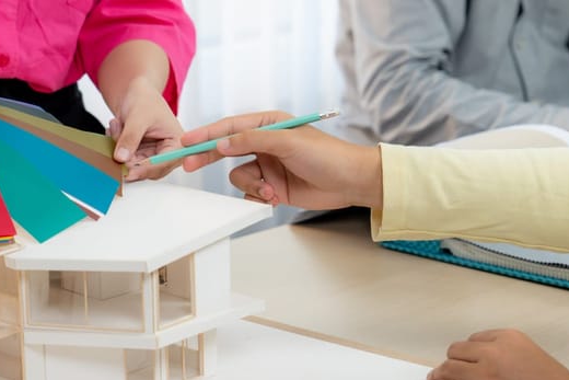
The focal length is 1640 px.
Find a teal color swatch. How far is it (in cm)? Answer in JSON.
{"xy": [51, 162], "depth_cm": 120.3}
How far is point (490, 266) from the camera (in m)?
1.466
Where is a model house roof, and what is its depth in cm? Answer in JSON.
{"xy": [142, 230], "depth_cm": 115.2}
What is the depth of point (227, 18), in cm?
218.1
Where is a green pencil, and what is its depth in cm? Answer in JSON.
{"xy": [212, 144], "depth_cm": 122.7}
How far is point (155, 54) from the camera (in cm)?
145.8
